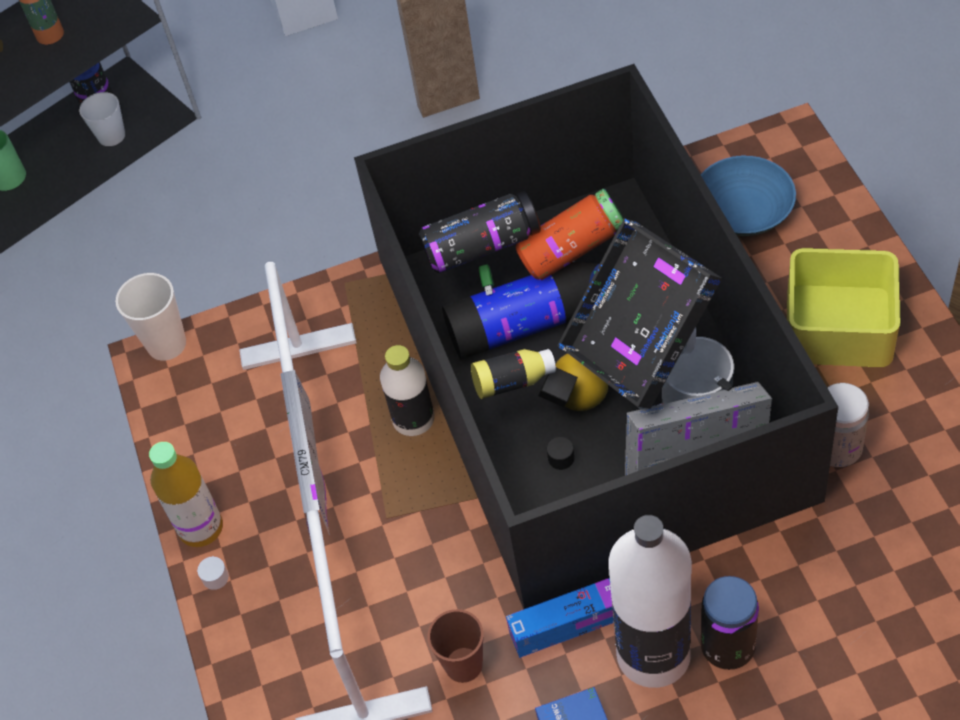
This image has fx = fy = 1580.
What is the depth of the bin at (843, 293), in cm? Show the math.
True size ≈ 15.5 cm
Edges: (843, 250), (843, 365)
Size in pixels = 365 − 250 = 115 px
Depth = focal length × true size / size in pixels = 1580 × 15.5 / 115 = 213.0 cm
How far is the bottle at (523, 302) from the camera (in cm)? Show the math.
True size ≈ 7.4 cm
Edges: (516, 280), (534, 332)
Size in pixels = √((534 − 516)² + (332 − 280)²) = 55 px
Depth = focal length × true size / size in pixels = 1580 × 7.4 / 55 = 212.6 cm
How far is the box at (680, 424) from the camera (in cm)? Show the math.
True size ≈ 18.4 cm
Edges: (626, 444), (766, 393)
Size in pixels = √((766 − 626)² + (444 − 393)²) = 149 px
Depth = focal length × true size / size in pixels = 1580 × 18.4 / 149 = 195.1 cm
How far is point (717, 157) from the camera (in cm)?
231.3
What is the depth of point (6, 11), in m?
3.433
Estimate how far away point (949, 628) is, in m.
1.863
